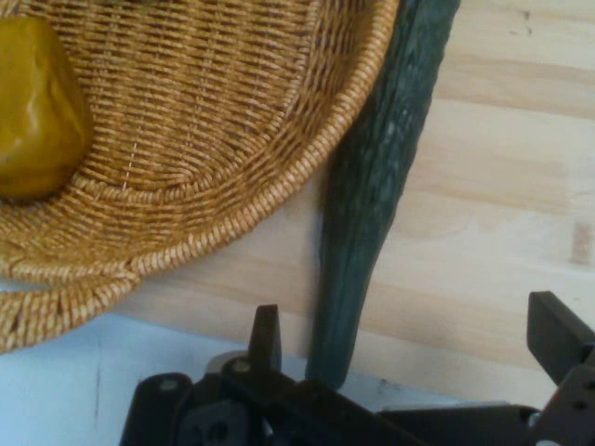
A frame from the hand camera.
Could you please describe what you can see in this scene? A woven basket holding a shiny yellow item that looks like a pepper sits at the upper left. Beside it, a long dark green cucumber lies on a pale wooden surface. Black gripper parts are visible along the bottom and right edges.
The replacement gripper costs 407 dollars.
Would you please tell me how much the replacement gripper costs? 407 dollars
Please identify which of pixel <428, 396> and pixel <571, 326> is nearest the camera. pixel <571, 326>
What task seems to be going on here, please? Possibly picking up the cucumber
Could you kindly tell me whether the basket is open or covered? The basket is open at the top.
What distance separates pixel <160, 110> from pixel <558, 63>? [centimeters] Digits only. 20.0
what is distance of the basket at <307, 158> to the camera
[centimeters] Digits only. 21.3
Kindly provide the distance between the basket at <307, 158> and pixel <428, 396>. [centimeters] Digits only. 13.1
